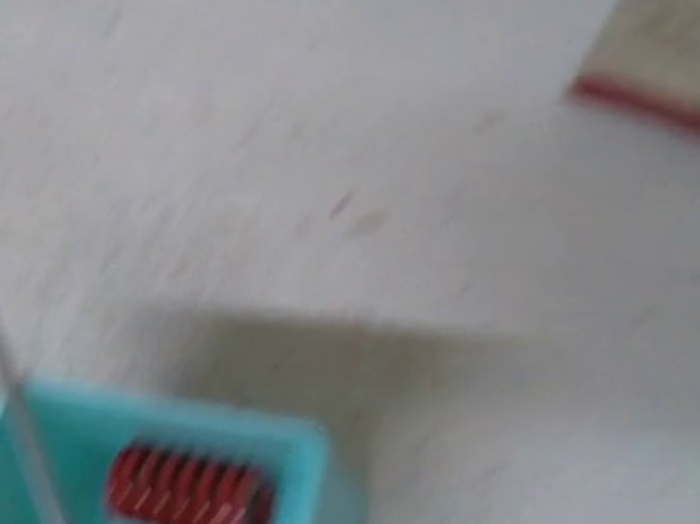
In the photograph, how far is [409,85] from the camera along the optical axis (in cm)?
32.7

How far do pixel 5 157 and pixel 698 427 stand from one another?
30.3 centimetres

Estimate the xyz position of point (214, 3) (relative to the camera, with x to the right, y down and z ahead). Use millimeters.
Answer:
(-61, -115, 370)

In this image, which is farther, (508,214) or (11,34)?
(11,34)

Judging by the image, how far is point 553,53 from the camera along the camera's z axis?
0.316 m

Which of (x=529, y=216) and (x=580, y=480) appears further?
(x=529, y=216)

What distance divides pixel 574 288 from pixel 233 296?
0.395ft

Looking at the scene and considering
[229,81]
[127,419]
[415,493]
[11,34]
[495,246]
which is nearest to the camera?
[127,419]

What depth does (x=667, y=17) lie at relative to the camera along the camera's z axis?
0.988 feet

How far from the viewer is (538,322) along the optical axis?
0.916 feet

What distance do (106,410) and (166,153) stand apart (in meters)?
0.141

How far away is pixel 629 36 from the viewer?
0.996ft

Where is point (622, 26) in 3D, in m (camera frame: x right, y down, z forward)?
(0.093, -0.081, 0.308)

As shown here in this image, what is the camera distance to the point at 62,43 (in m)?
0.387

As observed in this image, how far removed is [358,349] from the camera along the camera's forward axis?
291mm

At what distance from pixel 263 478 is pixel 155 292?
0.323 feet

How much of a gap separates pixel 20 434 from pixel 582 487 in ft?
0.570

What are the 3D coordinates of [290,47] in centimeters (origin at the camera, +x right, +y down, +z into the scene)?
(-2.6, -8.9, 34.9)

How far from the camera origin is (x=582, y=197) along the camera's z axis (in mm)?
292

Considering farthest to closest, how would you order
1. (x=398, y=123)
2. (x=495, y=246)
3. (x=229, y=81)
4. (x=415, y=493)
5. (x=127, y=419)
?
(x=229, y=81) → (x=398, y=123) → (x=495, y=246) → (x=415, y=493) → (x=127, y=419)

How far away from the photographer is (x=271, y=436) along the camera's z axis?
0.723 ft

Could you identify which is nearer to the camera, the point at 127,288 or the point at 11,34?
the point at 127,288

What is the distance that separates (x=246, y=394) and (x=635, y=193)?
14.8cm
